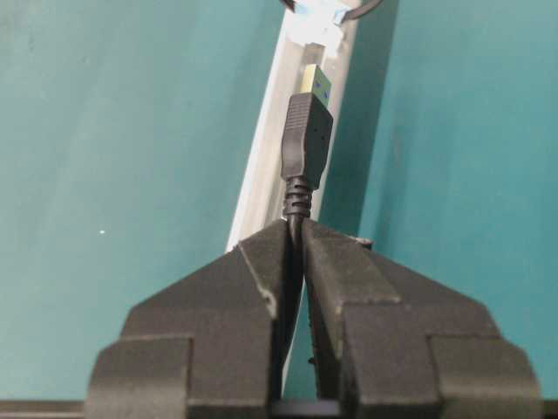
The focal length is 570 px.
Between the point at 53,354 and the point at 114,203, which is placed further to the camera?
the point at 114,203

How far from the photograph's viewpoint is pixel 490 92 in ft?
0.860

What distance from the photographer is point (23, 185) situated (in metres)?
0.222

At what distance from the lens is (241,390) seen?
76mm

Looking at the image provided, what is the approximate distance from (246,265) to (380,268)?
0.086 ft

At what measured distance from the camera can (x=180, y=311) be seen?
0.088m

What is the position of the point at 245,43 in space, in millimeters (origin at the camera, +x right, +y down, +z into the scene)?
(-14, -78, 255)

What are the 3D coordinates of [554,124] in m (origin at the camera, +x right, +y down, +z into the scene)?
(0.129, -0.043, 0.260)

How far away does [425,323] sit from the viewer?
0.085m

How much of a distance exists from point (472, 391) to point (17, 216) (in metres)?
0.190

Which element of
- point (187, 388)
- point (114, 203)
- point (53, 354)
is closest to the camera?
point (187, 388)

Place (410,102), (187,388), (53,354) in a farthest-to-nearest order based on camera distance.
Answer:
(410,102)
(53,354)
(187,388)

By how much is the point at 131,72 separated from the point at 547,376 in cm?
21.1

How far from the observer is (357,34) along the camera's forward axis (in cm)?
26.3

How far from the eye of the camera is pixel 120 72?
24.3 cm

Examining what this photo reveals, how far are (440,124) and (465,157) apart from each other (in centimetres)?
1.8

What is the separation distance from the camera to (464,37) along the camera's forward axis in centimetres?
27.0

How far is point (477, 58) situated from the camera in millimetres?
267

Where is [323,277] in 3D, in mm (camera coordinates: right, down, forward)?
(9, 12, 112)

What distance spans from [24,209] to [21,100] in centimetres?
4.7

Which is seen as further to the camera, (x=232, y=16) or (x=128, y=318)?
(x=232, y=16)

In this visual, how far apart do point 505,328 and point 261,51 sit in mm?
157

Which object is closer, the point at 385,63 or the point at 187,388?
the point at 187,388
